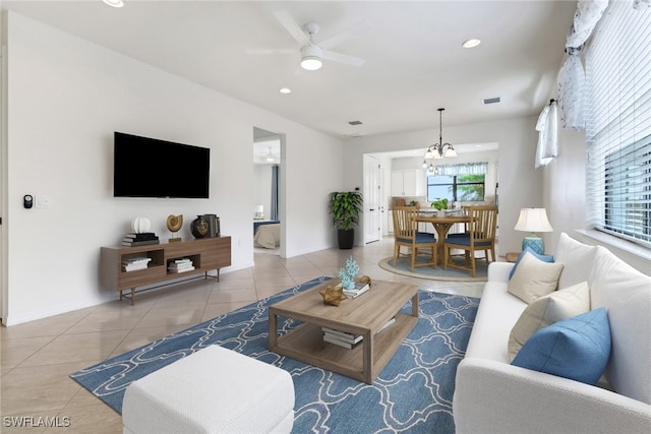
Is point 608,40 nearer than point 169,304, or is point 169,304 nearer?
point 608,40

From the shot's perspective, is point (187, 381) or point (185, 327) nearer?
point (187, 381)

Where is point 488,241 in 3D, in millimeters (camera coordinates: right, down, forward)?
(2380, 356, 4527)

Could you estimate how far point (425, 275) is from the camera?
14.3 ft

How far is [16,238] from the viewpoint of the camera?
2682 millimetres

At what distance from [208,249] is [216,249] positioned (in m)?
0.13

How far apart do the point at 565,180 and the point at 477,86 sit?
1.65 m

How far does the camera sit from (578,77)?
2.24 meters

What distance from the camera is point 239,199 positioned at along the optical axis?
4.85 m

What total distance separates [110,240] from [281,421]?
10.1 feet

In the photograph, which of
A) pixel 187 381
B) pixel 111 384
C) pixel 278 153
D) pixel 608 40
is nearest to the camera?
pixel 187 381

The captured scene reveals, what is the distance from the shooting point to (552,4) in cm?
244

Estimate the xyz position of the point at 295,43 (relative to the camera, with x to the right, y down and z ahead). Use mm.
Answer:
(-295, -1713, 3059)

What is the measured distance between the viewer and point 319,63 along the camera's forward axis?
2.75m

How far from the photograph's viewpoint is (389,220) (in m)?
9.88

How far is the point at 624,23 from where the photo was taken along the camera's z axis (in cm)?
185

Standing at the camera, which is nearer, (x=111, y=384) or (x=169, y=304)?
(x=111, y=384)

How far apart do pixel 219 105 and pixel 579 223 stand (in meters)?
4.52

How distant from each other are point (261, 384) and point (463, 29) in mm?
3222

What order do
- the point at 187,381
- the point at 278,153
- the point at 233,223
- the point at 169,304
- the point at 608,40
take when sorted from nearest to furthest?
1. the point at 187,381
2. the point at 608,40
3. the point at 169,304
4. the point at 233,223
5. the point at 278,153

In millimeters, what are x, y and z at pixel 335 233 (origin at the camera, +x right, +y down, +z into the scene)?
(233, 392, 7480)

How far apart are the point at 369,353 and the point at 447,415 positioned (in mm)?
464

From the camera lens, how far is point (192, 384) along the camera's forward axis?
3.76 feet
